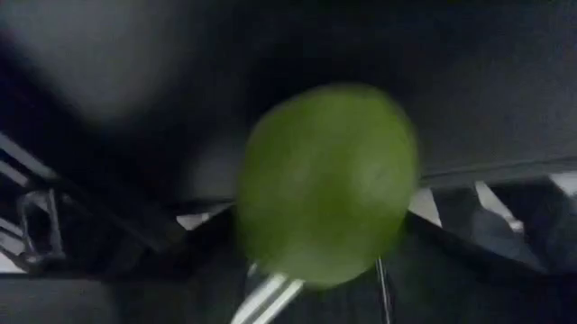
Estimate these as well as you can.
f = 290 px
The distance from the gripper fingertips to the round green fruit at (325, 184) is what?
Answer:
1.5 inches from the fingertips.
